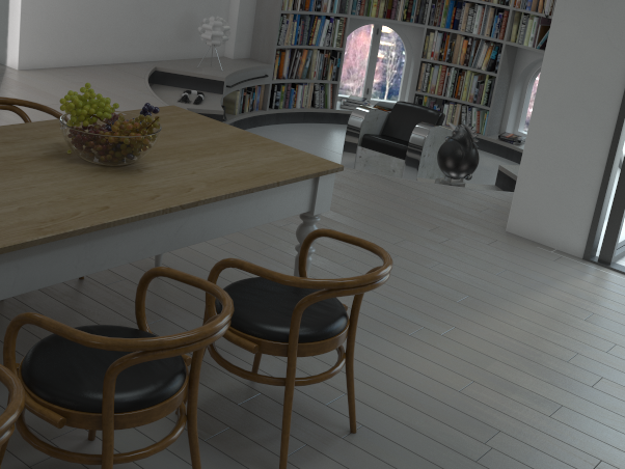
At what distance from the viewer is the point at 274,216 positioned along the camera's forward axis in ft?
11.8

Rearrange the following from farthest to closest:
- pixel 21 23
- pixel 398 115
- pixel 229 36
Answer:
pixel 229 36, pixel 398 115, pixel 21 23

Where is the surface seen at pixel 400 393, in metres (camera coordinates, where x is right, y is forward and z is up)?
(0.35, 3.72, -0.64)

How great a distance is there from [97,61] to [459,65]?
414 cm

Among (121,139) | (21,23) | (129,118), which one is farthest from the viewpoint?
(21,23)

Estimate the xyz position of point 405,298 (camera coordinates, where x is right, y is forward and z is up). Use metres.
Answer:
(0.46, 4.61, -0.32)

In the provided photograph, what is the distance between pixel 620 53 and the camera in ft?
16.8

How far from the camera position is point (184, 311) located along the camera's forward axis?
13.6 ft

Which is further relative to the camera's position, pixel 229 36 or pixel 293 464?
pixel 229 36

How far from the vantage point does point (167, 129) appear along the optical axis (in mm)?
3930

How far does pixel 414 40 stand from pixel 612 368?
285 inches

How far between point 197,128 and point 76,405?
70.1 inches

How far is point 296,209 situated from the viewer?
145 inches

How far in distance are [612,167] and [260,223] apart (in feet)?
8.66

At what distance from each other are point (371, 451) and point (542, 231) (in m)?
2.75

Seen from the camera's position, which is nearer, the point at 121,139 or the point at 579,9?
the point at 121,139

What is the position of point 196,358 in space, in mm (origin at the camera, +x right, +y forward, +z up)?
(-338, 2726, -362)

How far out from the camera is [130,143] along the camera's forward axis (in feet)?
10.5

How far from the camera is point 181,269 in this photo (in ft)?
14.9

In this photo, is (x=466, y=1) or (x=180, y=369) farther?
(x=466, y=1)

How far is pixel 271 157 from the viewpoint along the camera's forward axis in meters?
3.76

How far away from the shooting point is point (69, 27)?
8282mm

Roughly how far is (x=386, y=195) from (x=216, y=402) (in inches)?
116
